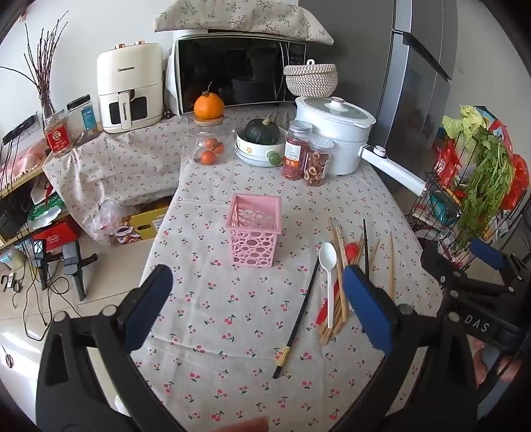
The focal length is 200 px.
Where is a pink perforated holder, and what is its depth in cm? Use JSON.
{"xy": [253, 218], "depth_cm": 34.8}
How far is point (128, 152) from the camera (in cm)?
55.6
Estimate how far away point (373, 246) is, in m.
0.376
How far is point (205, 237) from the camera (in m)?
0.380
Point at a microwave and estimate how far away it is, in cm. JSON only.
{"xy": [242, 65], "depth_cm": 53.0}
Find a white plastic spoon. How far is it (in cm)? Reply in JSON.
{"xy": [327, 252], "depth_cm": 35.9}
